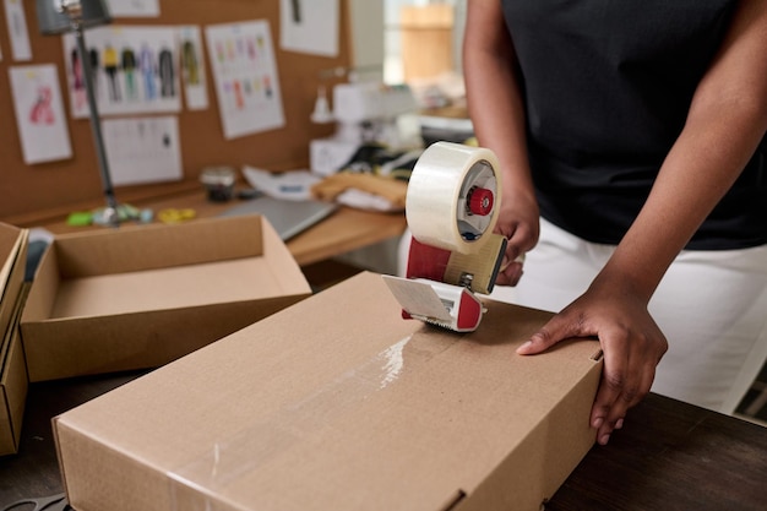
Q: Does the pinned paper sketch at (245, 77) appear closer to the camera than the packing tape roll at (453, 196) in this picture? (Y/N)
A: N
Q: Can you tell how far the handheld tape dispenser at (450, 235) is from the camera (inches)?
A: From the lens, the handheld tape dispenser at (450, 235) is about 52.8 inches away.
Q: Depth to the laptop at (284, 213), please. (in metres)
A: The camera is separated from the laptop at (284, 213) by 2.298 metres.
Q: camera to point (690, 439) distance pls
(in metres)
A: The camera is separated from point (690, 439) by 1.396 metres.
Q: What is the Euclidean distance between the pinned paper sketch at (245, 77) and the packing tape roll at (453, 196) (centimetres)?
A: Between the pinned paper sketch at (245, 77) and the packing tape roll at (453, 196), the distance is 138.6 centimetres.
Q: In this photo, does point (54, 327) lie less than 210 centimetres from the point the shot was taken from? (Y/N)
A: Y
